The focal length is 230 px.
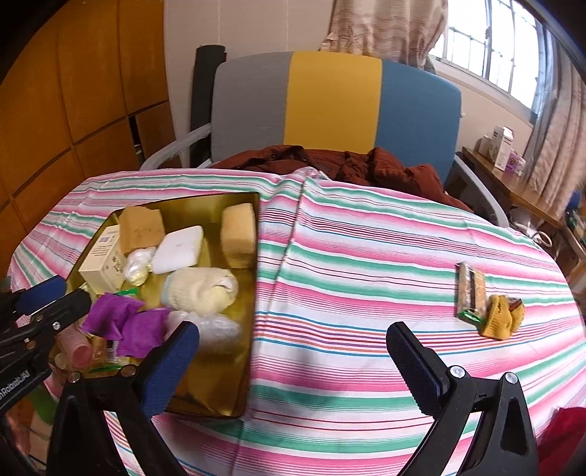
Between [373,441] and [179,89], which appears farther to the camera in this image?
[179,89]

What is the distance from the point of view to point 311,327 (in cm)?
22.2

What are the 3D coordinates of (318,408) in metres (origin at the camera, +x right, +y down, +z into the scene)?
(0.023, 0.134, 0.164)

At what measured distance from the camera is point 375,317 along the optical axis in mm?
236

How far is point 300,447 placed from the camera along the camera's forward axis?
13.7cm

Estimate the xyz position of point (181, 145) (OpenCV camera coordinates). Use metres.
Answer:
(-0.447, -0.446, 0.749)

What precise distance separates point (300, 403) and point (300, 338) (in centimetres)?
6.6

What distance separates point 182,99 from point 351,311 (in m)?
1.549

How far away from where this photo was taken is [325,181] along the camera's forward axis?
435 mm

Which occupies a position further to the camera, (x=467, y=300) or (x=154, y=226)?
(x=154, y=226)

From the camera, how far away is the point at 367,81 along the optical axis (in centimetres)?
65.0

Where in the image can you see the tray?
(252, 293)

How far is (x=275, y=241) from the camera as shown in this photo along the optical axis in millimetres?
308

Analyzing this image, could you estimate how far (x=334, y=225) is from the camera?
34.0cm

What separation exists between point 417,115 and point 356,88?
26.7 cm

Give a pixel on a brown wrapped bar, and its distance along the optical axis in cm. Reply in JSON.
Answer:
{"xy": [470, 289], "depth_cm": 23.9}

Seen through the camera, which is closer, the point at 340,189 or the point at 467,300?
the point at 467,300

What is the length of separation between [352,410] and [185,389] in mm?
155

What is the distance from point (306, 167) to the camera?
1.598ft
